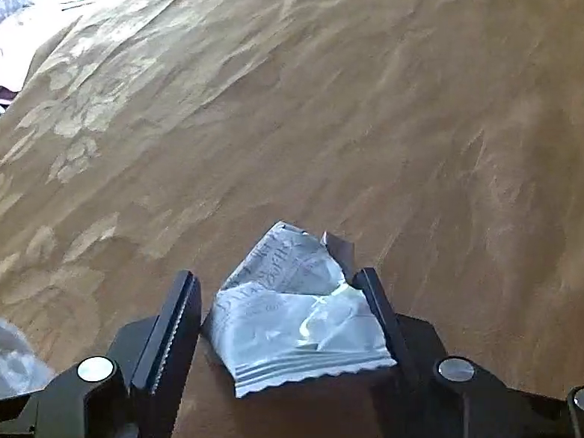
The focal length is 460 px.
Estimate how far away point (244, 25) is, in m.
0.25
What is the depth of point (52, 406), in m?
0.06
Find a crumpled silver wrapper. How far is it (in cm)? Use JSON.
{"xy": [296, 324], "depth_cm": 9.0}
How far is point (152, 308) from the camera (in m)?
0.14
